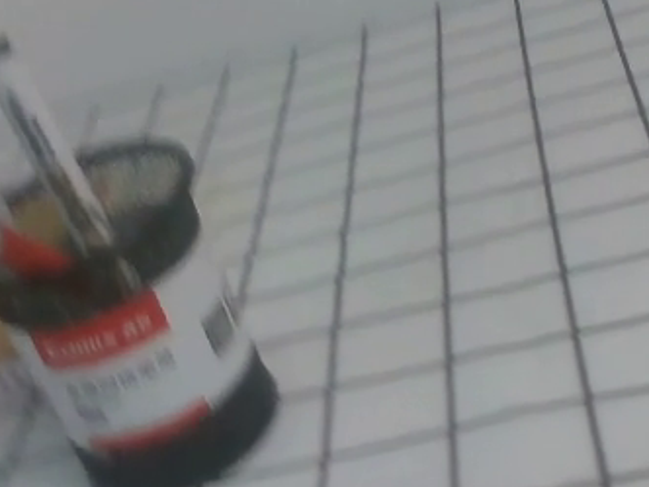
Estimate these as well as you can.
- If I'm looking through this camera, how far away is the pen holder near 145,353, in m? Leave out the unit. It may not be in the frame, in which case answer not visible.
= 0.403
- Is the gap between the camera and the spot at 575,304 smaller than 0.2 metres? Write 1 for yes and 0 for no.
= 0
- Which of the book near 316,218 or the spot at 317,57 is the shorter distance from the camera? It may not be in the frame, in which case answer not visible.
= not visible
